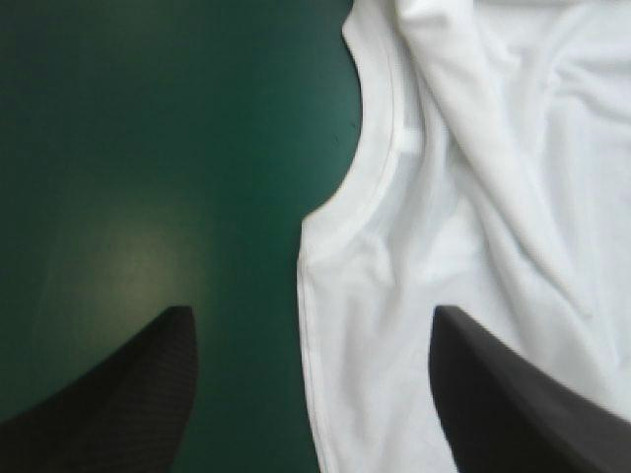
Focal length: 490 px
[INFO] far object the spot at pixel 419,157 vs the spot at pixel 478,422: spot at pixel 419,157
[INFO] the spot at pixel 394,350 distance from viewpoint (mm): 259
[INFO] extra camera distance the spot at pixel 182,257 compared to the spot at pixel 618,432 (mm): 220
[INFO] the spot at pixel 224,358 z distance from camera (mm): 283
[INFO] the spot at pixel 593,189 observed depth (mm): 276
